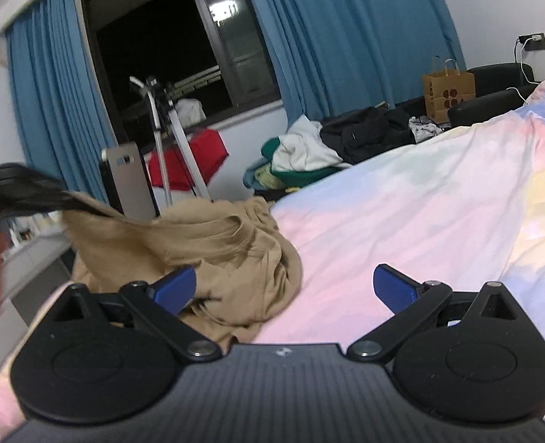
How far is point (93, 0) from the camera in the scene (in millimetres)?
1302

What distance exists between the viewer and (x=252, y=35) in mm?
1513

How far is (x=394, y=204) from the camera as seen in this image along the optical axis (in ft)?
1.270

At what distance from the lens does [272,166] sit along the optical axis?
1.214 m

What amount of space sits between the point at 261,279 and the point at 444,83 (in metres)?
1.615

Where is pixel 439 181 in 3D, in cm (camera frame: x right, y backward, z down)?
(26.6, -39.0, -6.0)

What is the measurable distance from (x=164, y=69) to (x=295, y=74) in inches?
38.41

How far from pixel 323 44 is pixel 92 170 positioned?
5.406 feet

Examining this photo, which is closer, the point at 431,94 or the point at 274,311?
the point at 274,311

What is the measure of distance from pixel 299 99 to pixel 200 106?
930 millimetres

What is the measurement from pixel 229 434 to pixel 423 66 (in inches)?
78.33

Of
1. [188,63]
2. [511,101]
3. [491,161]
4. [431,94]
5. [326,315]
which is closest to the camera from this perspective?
[326,315]

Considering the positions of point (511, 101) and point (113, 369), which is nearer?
point (113, 369)

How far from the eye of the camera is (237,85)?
5.347ft

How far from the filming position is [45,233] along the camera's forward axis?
3.935 ft

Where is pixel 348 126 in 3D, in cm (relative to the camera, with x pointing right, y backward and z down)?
(33.1, -114.5, -41.4)

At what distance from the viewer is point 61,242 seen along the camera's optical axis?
4.328ft

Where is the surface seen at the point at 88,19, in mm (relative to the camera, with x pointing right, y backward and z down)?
(-1407, -1346, -1456)

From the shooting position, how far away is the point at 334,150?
112.6cm

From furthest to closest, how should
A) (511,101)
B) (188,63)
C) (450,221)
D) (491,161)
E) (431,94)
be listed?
1. (188,63)
2. (431,94)
3. (511,101)
4. (491,161)
5. (450,221)

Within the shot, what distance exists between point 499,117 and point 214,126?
4.718ft

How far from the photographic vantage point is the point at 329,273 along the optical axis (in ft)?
1.009

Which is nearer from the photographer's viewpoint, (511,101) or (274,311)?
(274,311)
